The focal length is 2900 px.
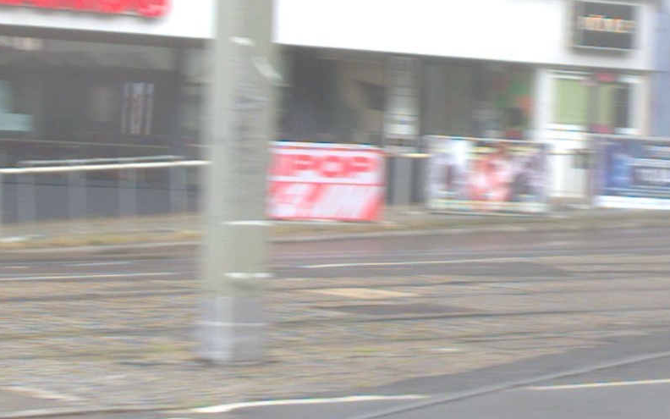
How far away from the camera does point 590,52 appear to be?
131 ft

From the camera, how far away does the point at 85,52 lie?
37509 mm

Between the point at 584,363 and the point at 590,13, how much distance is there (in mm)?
24332

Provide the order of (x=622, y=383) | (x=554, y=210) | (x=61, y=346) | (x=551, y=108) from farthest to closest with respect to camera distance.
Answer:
1. (x=551, y=108)
2. (x=554, y=210)
3. (x=61, y=346)
4. (x=622, y=383)

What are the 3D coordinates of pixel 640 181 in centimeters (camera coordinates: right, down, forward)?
(386, -36, 3672)

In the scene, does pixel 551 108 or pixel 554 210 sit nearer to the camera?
pixel 554 210

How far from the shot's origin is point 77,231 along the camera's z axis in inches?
1297

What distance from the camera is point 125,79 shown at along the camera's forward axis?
124 feet

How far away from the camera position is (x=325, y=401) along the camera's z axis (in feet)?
45.7

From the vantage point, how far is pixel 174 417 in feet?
44.2

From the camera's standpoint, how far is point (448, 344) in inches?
683

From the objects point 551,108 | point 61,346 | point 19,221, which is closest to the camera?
point 61,346

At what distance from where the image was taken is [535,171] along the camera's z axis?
35.9m

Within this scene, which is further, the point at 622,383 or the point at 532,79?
the point at 532,79

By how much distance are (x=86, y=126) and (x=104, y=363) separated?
21.8m

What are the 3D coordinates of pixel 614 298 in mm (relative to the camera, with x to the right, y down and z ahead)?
(2041, 645, 21250)

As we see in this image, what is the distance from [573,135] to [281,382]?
25.4 metres

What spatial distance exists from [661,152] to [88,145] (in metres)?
7.37

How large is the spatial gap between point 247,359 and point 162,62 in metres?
22.9

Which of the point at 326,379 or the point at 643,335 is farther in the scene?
the point at 643,335

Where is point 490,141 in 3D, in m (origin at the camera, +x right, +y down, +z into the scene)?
(1.89, -0.82, 35.39)

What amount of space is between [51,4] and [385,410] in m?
22.3

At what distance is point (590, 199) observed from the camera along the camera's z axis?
3624cm
